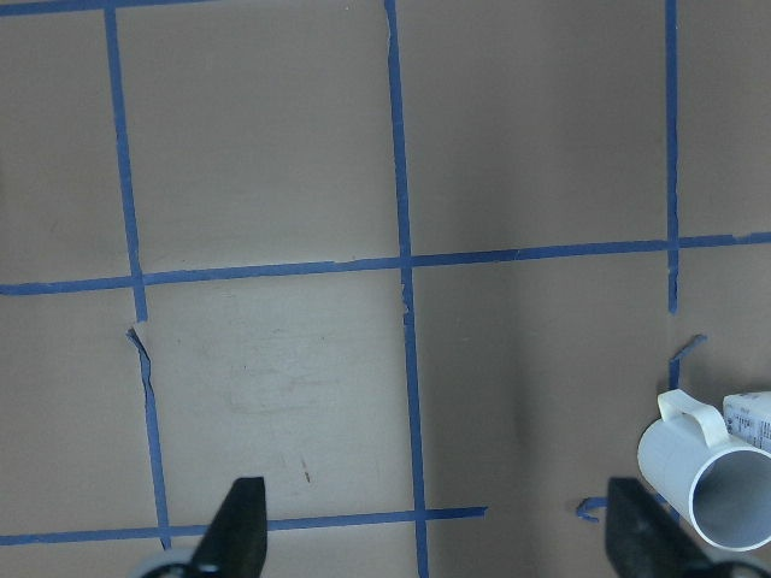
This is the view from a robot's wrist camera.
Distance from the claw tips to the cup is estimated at 372 mm.
